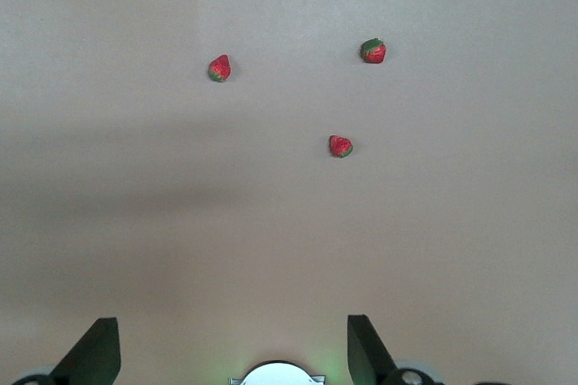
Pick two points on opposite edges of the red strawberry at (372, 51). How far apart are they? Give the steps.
True size ≈ 3.5 cm
Edges: (360, 51), (385, 51)
Size in the image = 385 - 360 = 25 px
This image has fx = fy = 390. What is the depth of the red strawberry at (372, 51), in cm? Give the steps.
Depth = focal length × true size / size in the image = 390 × 3.5 / 25 = 54.6 cm
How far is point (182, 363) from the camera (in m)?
0.746
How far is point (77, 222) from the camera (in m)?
0.656
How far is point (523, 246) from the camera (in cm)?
66.6
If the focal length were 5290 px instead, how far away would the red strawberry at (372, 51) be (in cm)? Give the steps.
Depth = focal length × true size / size in the image = 5290 × 3.5 / 25 = 740.6 cm
